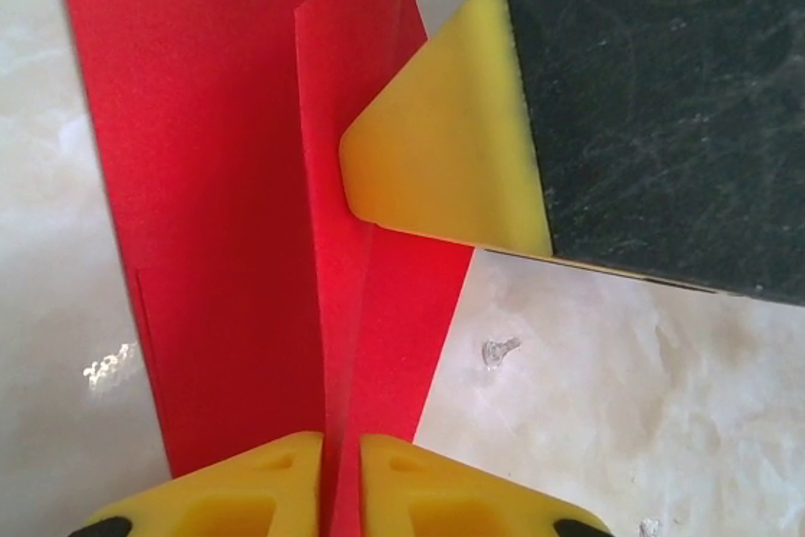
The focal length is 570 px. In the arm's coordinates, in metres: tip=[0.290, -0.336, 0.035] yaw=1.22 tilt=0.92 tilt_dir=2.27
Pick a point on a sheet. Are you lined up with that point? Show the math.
Sheet: pixel (206, 192)
Spot straight below the gripper: (285, 456)
Gap right in the image ≈ -0.020 m
Gap up in the image ≈ 0.051 m
Image right, in the arm's axes = (cos(yaw), sin(yaw)) = (cos(1.22), sin(1.22)) = (0.344, 0.939)
Image up, in the arm's axes = (-sin(yaw), cos(yaw)) = (-0.939, 0.344)
Move = gap right * image right + gap up * image up = -0.020 * (0.344, 0.939) + 0.051 * (-0.939, 0.344) = (-0.055, -0.001) m
New position = tip + move = (0.290, -0.336) + (-0.055, -0.001) = (0.235, -0.337) m
Length of the move = sqrt((-0.055)^2 + (-0.001)^2) = 0.055 m
Lined up (within 0.02 m)? 0.055 >= 0.02, so no
